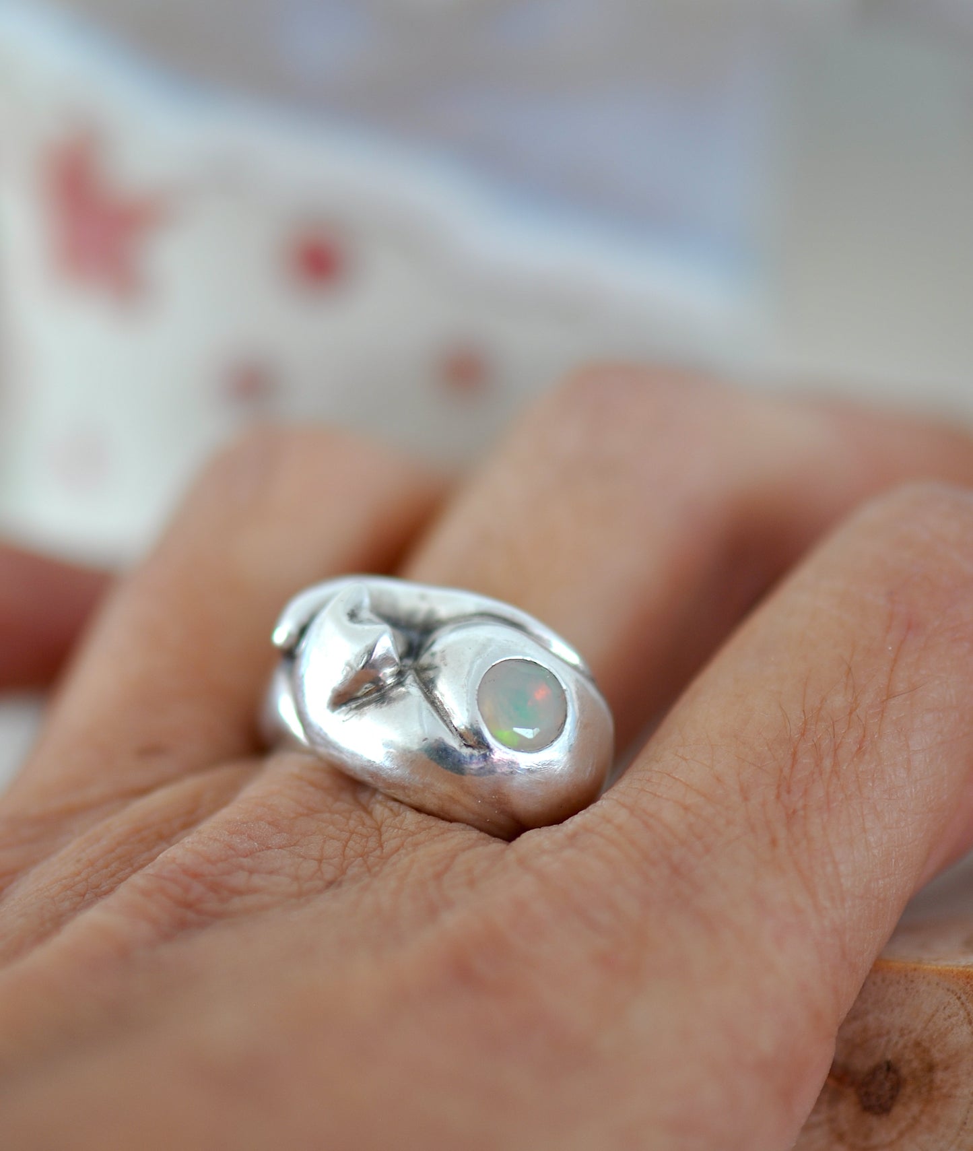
Q1. Work out how long the silver ring is.
A1. Looks like 0.022 m.

Q2. how far away is the opal stone from the camera in this shot
A2. It's about 0.095 m away.

Q3. In this picture, how far from the camera is the silver ring?
A3. 0.095 m from the camera.

